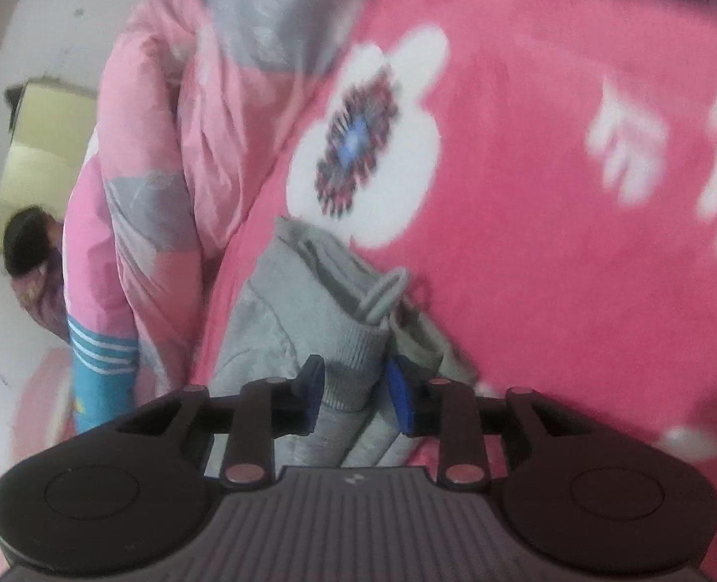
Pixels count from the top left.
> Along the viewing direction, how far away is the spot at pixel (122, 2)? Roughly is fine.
142 centimetres.
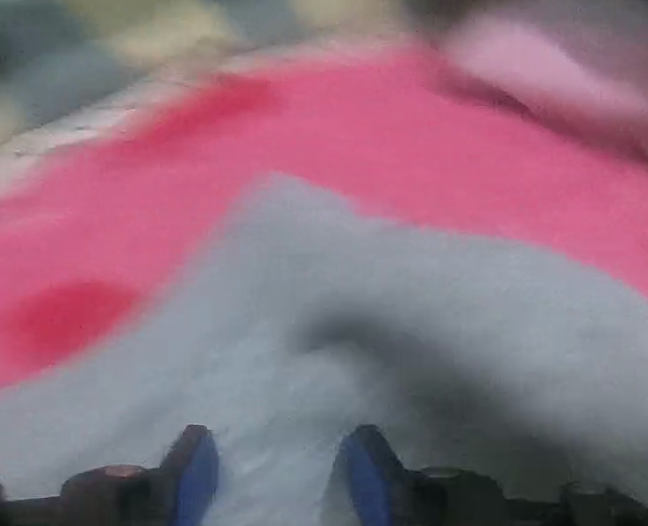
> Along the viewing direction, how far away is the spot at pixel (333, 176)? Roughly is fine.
25 centimetres.
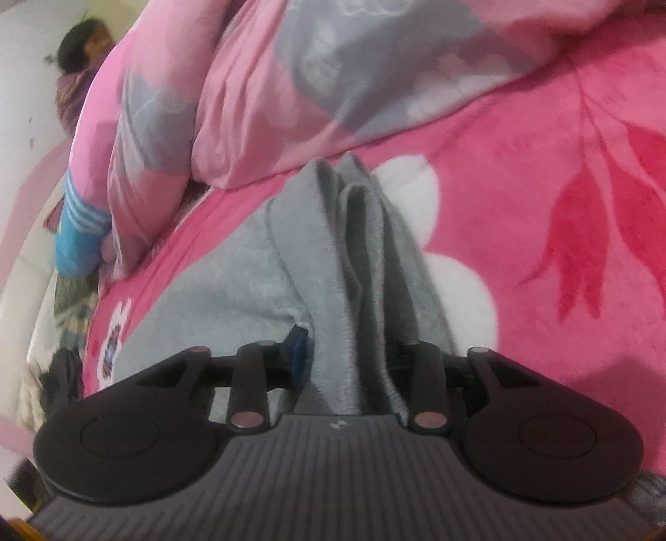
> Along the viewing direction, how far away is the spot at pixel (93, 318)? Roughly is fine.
74 centimetres.
